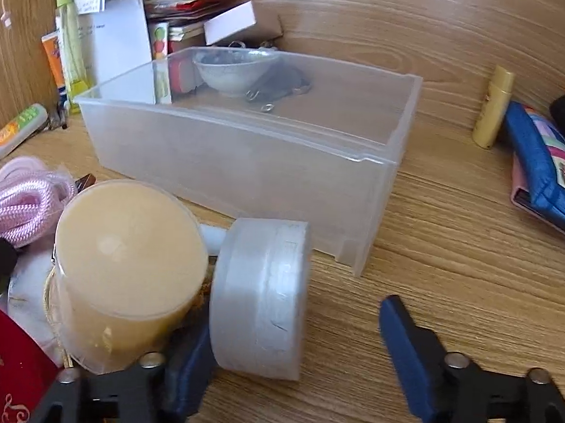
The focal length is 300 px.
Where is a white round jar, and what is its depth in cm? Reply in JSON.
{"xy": [258, 298], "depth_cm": 8.8}
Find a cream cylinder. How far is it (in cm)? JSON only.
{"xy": [127, 263], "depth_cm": 8.3}
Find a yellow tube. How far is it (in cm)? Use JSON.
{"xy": [494, 105], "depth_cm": 26.6}
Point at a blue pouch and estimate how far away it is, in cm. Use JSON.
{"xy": [555, 175], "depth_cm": 17.2}
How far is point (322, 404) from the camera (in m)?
0.118
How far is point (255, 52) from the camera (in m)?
0.262
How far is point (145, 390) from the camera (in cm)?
6.1
